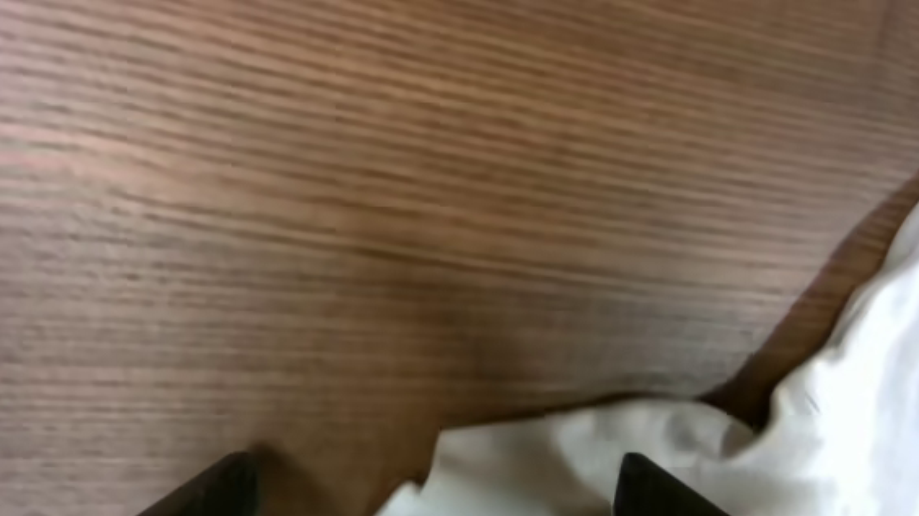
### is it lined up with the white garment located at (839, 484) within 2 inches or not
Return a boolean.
False

